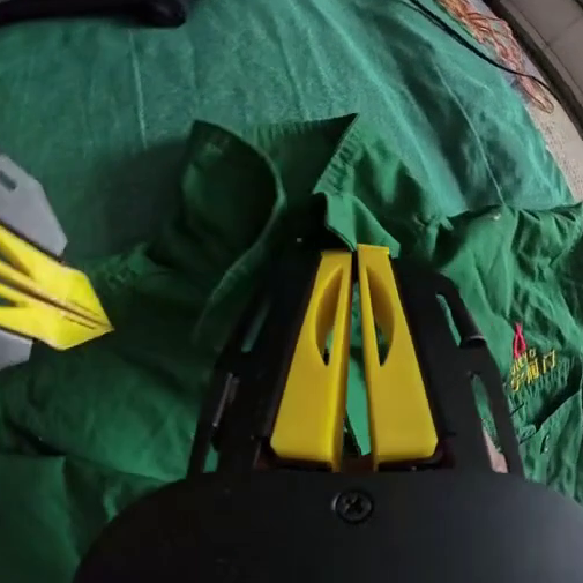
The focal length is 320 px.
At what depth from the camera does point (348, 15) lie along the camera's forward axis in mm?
388

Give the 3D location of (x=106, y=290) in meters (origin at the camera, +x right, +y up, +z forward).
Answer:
(-0.128, -0.001, 0.210)

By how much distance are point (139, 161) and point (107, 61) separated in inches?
5.86

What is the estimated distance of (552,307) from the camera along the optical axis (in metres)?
0.277

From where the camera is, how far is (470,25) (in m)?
0.436

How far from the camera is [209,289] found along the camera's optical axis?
0.714 ft

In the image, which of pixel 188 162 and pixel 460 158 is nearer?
pixel 188 162

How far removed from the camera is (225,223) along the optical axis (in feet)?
0.708

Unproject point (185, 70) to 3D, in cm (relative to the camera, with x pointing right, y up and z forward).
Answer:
(-12.7, 23.0, 29.7)

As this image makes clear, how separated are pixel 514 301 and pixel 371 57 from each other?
0.380m

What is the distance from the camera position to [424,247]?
0.240m

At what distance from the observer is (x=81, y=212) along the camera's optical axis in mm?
245

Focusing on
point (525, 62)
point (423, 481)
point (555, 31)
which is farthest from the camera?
point (555, 31)

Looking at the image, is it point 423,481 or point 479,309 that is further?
point 479,309

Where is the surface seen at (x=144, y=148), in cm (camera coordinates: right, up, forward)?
(-14.0, 12.5, 26.9)

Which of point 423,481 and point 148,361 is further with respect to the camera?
point 148,361

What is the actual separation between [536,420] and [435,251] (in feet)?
0.757

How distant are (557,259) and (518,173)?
145mm

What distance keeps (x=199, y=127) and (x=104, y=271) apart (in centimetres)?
12.4

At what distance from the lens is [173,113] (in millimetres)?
283

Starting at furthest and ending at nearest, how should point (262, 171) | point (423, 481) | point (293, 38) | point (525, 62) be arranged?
point (525, 62)
point (293, 38)
point (262, 171)
point (423, 481)

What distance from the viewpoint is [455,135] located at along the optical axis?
361mm

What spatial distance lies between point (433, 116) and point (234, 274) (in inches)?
14.30
